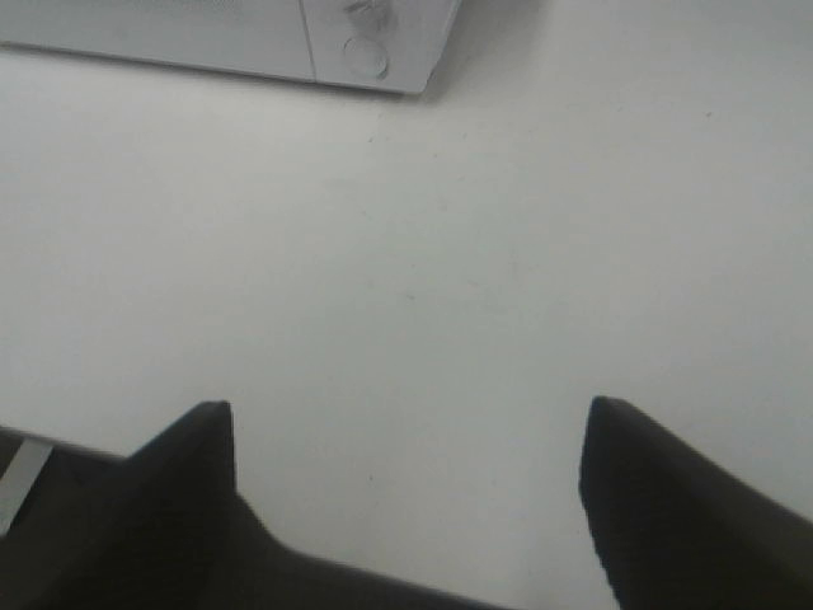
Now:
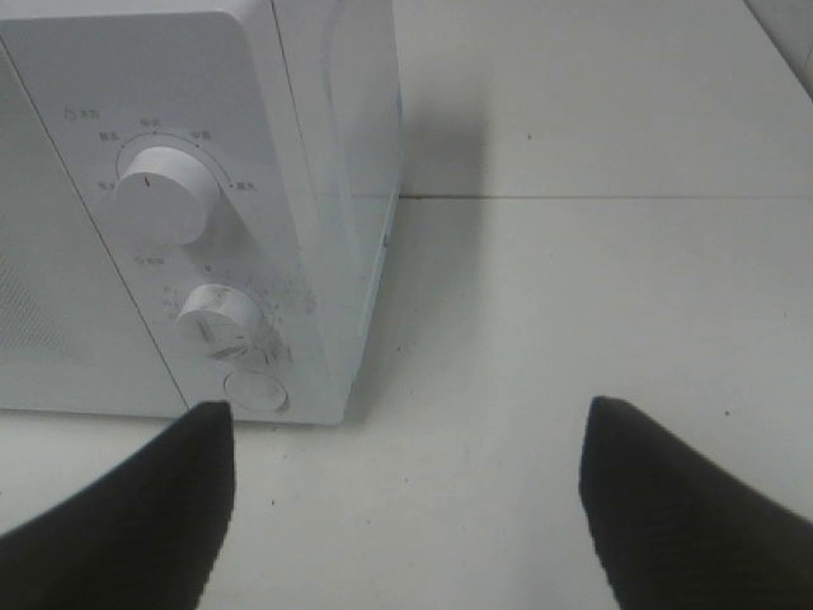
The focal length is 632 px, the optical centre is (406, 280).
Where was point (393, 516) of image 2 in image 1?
[454, 154]
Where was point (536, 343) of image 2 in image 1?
[578, 62]
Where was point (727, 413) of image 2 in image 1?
[713, 116]
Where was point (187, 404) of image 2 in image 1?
[314, 67]
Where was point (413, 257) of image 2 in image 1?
out of view
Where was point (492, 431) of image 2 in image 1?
[532, 113]
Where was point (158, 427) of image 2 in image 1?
[288, 90]
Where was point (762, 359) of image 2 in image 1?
[753, 85]
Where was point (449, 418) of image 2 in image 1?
[502, 103]
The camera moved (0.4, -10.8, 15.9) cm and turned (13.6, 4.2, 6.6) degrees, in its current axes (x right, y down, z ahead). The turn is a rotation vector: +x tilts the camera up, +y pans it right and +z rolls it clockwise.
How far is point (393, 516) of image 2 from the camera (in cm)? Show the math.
In image 1: (454, 154)
Lens distortion: small
Without the rotation = (454, 154) rotated by (-13.6, -4.2, -6.6) degrees = (401, 304)
Parallax in y = 304 - 516 = -212 px
Pixels from centre = 304 - 280 = 24 px
Depth = (focal length × move down - pixels from centre × move ahead) / parallax = (632 × (-10.8) - 24 × 15.9) / (-212) = (-6825.6 - 381.6) / (-212) = -7207.2 / (-212) = 34.0 cm
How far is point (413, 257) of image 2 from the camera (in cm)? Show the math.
In image 1: out of view, so can't triangulate
Depth by eye ≈ 50.6 cm
